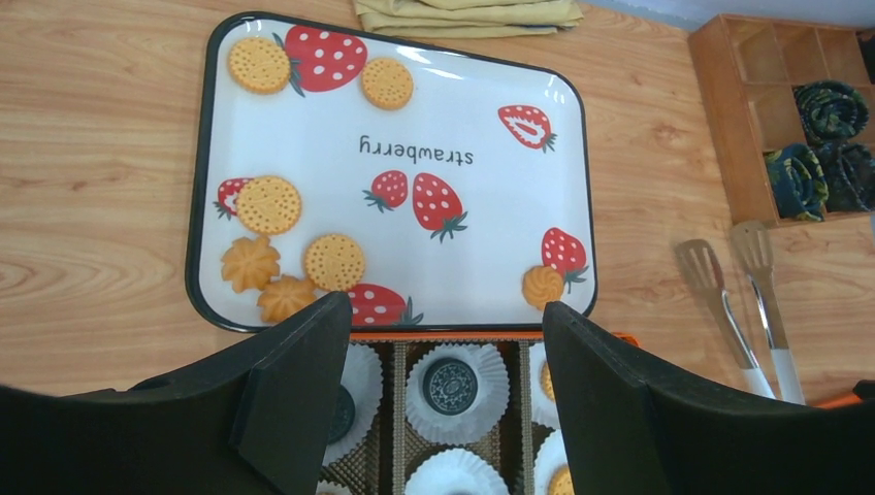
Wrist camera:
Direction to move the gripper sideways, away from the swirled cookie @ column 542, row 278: left.
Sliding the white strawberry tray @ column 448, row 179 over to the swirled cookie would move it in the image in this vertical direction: down.
